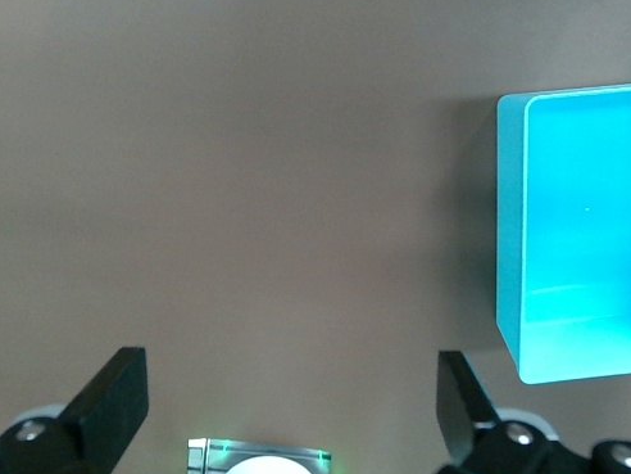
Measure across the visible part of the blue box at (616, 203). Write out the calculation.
Physical span ≈ 32.3 cm
Opposite edges: (616, 86), (616, 373)
Apparent span = 373 − 86 = 287 px
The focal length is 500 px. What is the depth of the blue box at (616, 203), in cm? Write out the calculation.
Distance = focal length × physical span / apparent span = 500 × 32.3 / 287 = 56.3 cm
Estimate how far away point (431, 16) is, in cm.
54.3
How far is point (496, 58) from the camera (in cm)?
55.7
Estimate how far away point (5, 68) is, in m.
0.544
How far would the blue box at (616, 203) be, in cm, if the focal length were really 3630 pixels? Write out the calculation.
Distance = focal length × physical span / apparent span = 3630 × 32.3 / 287 = 408.5 cm
